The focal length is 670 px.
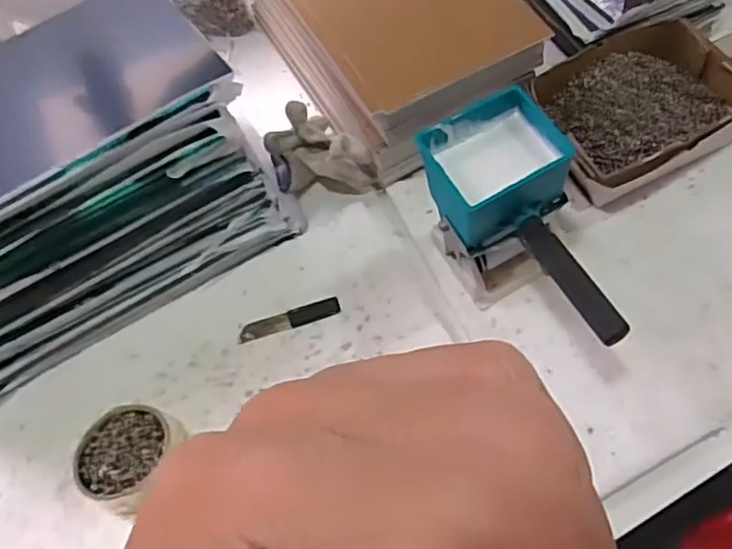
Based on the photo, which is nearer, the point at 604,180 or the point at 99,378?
the point at 604,180

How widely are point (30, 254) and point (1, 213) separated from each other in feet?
0.21

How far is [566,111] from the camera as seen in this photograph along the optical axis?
73.6 cm

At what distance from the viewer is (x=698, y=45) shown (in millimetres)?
734

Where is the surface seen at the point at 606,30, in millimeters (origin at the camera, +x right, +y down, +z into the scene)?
(286, -289, 742)

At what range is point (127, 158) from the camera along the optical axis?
0.61m

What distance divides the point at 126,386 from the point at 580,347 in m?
0.46

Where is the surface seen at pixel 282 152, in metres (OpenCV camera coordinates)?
(-0.091, -0.142, 0.790)

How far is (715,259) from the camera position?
67.5 centimetres

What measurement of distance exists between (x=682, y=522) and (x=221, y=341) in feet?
3.29

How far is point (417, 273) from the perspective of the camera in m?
0.73

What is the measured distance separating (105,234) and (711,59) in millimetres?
681

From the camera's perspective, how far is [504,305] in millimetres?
686

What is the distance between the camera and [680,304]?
0.66 metres

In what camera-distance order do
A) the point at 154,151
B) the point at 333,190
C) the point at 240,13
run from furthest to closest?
the point at 240,13, the point at 333,190, the point at 154,151

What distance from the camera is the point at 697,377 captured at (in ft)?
2.02

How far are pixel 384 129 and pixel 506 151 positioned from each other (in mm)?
152

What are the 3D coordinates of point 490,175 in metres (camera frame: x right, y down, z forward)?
(0.109, -0.086, 0.563)

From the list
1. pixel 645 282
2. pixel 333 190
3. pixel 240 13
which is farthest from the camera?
pixel 240 13

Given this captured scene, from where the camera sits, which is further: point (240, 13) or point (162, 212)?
point (240, 13)

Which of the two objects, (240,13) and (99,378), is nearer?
(99,378)

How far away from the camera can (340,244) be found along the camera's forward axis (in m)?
0.76

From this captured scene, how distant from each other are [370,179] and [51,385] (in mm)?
393
